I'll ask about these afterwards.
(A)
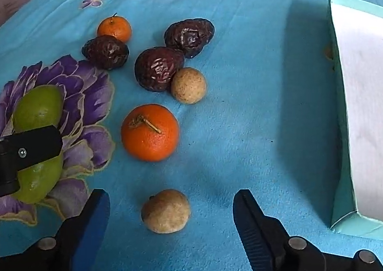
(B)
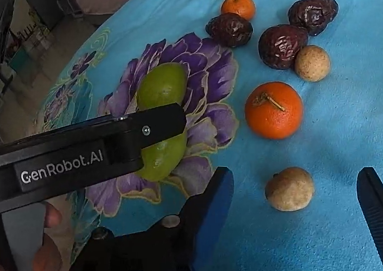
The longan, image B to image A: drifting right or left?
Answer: left
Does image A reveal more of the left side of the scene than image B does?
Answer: no
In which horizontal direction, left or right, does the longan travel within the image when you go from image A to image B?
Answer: right
